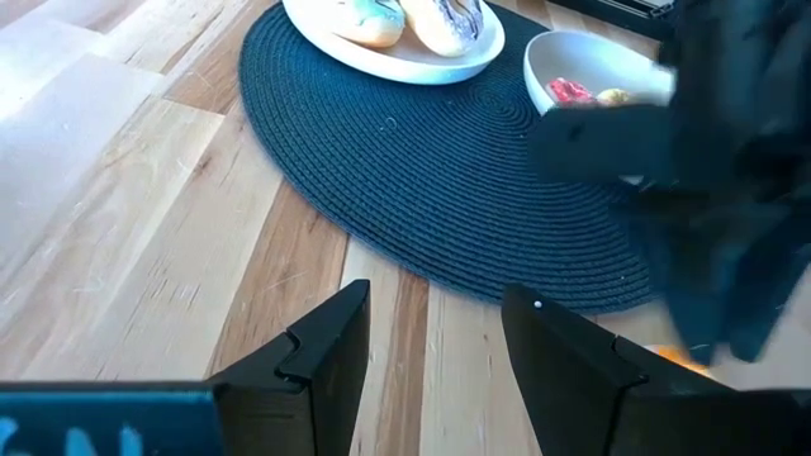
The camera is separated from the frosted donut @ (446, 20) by 33 centimetres.
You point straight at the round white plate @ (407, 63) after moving 1 centimetre to the left and 7 centimetres up.
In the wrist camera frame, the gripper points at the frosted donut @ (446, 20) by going up.
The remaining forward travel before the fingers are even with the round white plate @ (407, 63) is 22 centimetres.
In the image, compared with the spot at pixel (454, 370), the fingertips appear higher.
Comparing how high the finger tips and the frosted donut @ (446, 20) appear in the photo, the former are lower.
